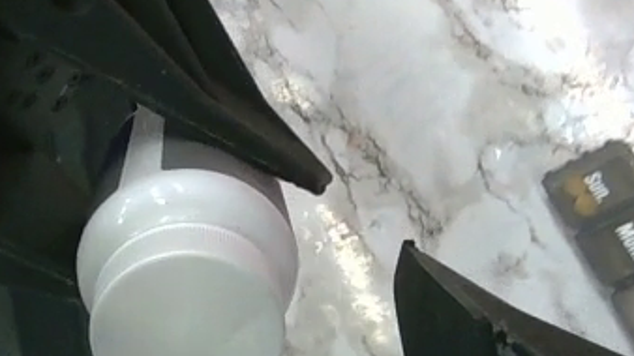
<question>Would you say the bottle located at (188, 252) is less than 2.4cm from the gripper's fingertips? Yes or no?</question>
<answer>yes</answer>
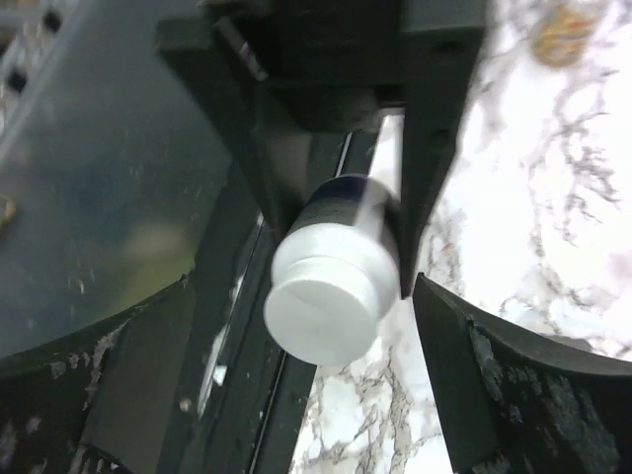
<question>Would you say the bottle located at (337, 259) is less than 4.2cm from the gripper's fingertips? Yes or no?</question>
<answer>yes</answer>
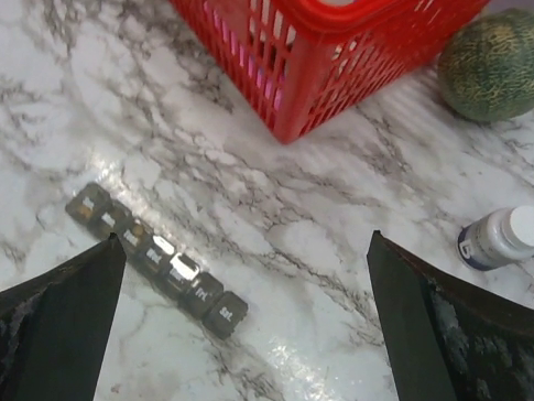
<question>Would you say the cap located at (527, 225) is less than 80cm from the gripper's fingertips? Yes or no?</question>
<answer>yes</answer>
